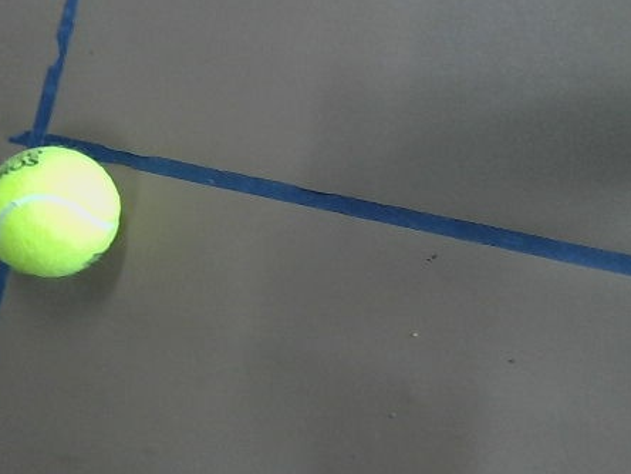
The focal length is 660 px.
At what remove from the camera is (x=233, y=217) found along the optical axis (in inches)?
14.60

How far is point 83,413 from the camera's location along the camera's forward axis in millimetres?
383

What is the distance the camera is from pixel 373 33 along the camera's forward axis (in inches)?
14.14

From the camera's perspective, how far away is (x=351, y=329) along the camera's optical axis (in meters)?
0.354

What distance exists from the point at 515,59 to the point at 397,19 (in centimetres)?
6.8

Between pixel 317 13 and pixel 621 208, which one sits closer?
pixel 621 208

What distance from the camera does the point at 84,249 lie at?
1.113 ft

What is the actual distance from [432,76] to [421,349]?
146 millimetres

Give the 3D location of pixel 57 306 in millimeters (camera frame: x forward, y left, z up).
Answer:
(390, 149, -40)

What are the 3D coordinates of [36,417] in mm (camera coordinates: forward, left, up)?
(389, 159, -103)

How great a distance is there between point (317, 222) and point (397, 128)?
0.067 metres

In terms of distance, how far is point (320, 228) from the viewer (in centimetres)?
36.0

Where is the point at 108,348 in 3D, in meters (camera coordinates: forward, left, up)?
(0.382, 0.117, -0.063)

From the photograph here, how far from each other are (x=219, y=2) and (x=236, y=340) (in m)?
0.194

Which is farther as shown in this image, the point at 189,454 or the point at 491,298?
the point at 189,454

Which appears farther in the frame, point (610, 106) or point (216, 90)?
point (216, 90)

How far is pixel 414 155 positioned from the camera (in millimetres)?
352

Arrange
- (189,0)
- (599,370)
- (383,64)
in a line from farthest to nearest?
1. (189,0)
2. (383,64)
3. (599,370)

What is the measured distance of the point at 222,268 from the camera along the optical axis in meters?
0.371

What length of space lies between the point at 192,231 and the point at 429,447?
0.568ft

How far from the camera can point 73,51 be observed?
397 millimetres

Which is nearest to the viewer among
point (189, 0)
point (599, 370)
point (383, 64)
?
point (599, 370)

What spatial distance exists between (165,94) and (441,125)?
160 millimetres
